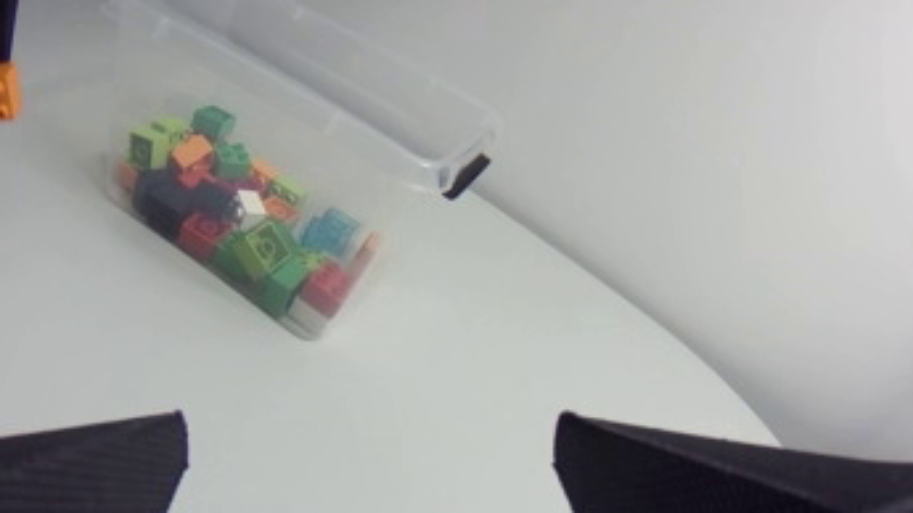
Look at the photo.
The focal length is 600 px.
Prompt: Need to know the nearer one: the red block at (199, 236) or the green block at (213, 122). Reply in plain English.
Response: That would be the green block.

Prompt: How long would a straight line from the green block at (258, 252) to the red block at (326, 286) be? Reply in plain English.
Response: It comes to 58 millimetres.

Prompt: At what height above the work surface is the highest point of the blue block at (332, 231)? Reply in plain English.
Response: Its top is 111 millimetres up.

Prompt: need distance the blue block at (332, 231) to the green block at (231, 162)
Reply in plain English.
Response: roughly 86 millimetres

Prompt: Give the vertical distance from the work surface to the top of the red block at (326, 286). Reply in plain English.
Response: Its top is 70 millimetres up.

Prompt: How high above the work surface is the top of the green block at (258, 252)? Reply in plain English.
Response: It reaches 73 millimetres.

